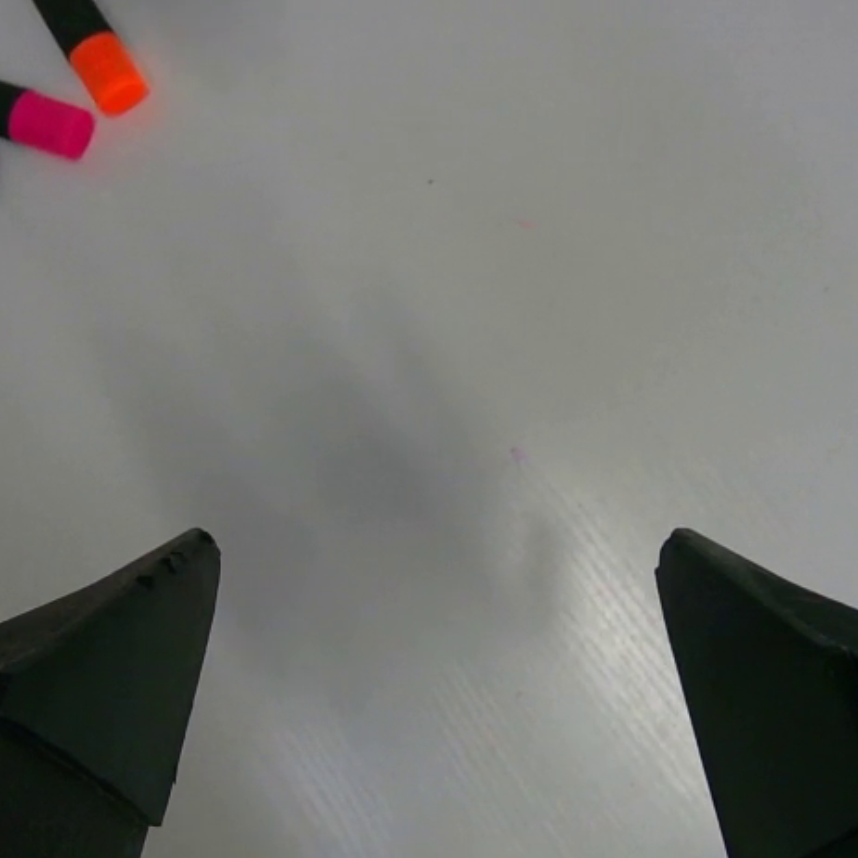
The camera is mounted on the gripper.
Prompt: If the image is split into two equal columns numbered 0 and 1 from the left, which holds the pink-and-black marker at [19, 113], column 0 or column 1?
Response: Column 0.

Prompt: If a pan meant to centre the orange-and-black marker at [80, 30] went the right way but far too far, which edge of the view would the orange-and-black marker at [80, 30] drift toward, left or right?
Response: Right.

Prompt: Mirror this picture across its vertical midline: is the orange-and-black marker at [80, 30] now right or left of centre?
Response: Right.

